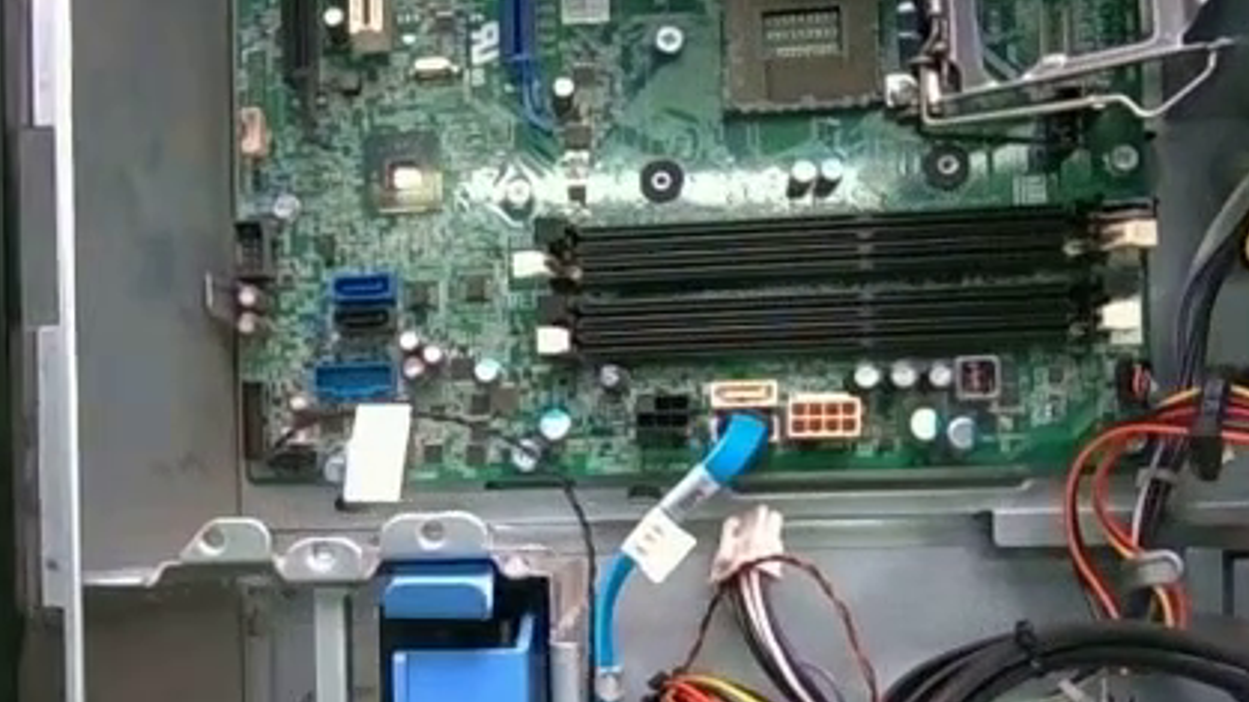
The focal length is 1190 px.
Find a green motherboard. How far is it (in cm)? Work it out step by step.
Pixel: (593, 183)
Edge pixels: (240, 132), (1142, 132)
Size in pixels = 1142 - 240 = 902 px
Physical size: about 24.2 cm
Depth = focal length * physical size / size in pixels = 1190 * 24.2 / 902 = 31.9 cm
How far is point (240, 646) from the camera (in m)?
0.35
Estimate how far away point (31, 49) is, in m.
0.19
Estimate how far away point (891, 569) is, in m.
0.32
